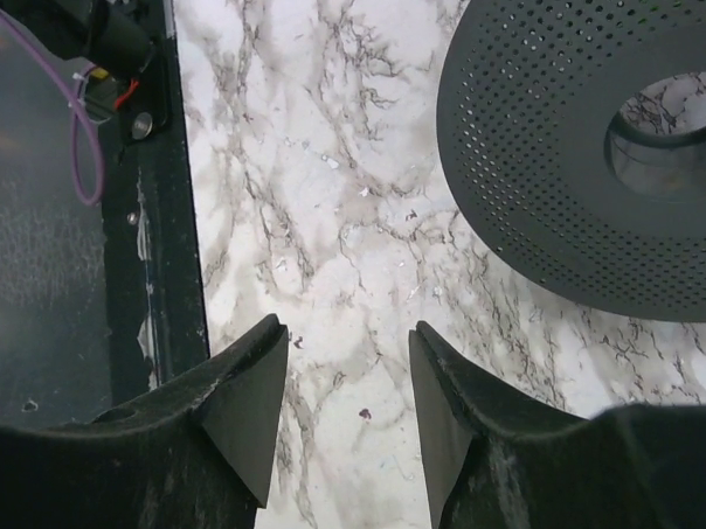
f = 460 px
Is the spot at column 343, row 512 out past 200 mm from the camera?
yes
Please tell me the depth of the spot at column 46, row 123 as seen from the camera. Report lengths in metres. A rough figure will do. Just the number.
0.59
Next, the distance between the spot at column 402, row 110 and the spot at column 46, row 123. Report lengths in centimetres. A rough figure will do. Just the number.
49
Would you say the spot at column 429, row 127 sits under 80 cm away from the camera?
yes
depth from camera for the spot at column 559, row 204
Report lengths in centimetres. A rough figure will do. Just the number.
21
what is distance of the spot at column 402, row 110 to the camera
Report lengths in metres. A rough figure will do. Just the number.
0.37
